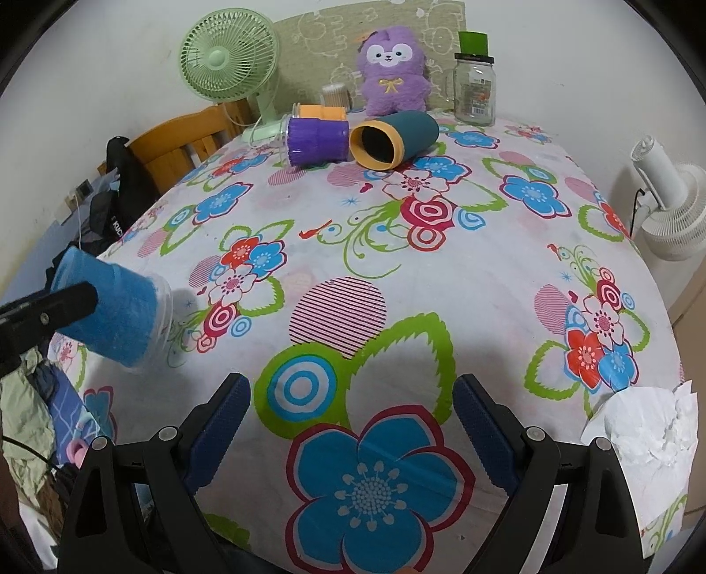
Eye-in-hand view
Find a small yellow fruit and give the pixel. I don't see the small yellow fruit anywhere in the frame.
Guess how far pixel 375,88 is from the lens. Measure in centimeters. 40.6 cm
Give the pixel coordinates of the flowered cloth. 397,287
